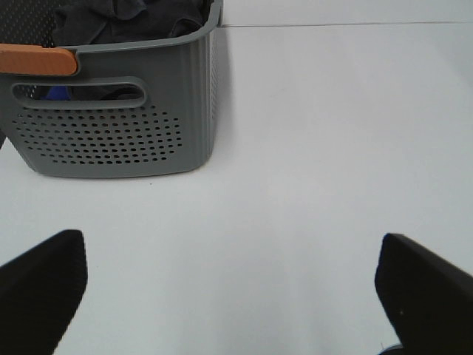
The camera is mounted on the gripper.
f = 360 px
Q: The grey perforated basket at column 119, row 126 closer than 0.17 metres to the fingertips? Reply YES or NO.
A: NO
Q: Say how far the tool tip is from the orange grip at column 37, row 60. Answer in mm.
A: 273 millimetres
